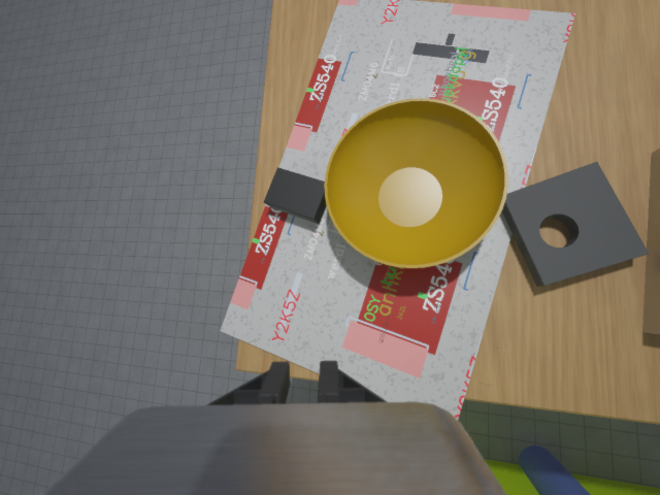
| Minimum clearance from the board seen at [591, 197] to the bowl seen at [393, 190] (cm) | 1.9 |
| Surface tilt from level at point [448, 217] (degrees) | 34 |
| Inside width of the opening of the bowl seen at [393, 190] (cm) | 15.0 |
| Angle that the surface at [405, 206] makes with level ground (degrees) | 0 |
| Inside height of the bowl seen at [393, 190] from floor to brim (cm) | 4.7 |
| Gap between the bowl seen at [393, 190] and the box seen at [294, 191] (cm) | 1.6 |
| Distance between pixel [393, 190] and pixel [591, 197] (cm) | 16.9 |
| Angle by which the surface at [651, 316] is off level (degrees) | 90 |
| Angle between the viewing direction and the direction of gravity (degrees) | 16 |
